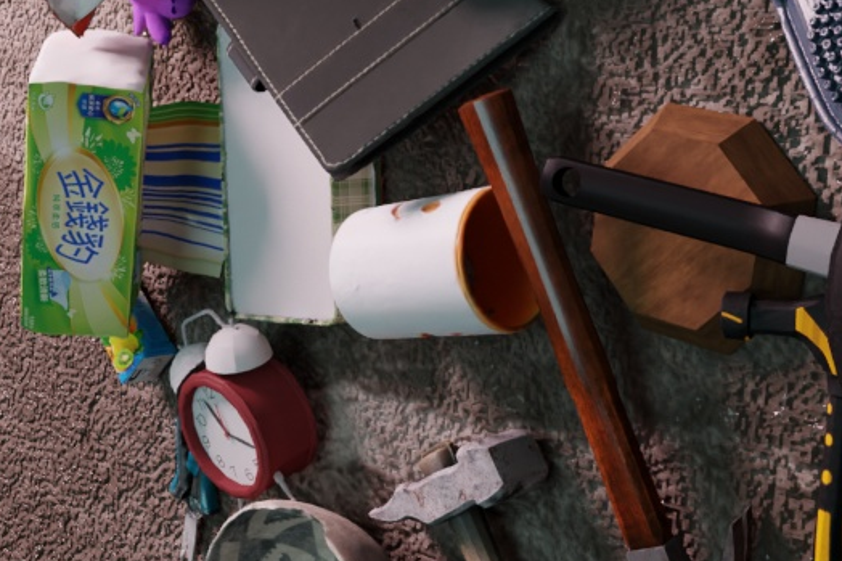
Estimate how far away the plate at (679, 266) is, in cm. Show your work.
Opposite edges: (707, 108), (709, 350)
Physical span ≈ 12.6 cm
Apparent span = √((709 − 707)² + (350 − 108)²) = 242 px
Focal length ≈ 1470 px
Depth = focal length × physical span / apparent span = 1470 × 12.6 / 242 = 76.5 cm
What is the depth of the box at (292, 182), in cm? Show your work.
Opposite edges: (227, 33), (236, 316)
Physical span ≈ 18.5 cm
Apparent span = √((236 − 227)² + (316 − 33)²) = 283 px
Depth = focal length × physical span / apparent span = 1470 × 18.5 / 283 = 96.1 cm
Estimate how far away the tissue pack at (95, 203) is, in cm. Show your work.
Opposite edges: (95, 30), (79, 337)
Physical span ≈ 21.3 cm
Apparent span = √((95 − 79)² + (337 − 30)²) = 307 px
Depth = focal length × physical span / apparent span = 1470 × 21.3 / 307 = 102.0 cm
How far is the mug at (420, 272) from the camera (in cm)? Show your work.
Opposite edges: (328, 276), (528, 276)
Physical span ≈ 11.6 cm
Apparent span = 528 − 328 = 200 px
Depth = focal length × physical span / apparent span = 1470 × 11.6 / 200 = 85.3 cm
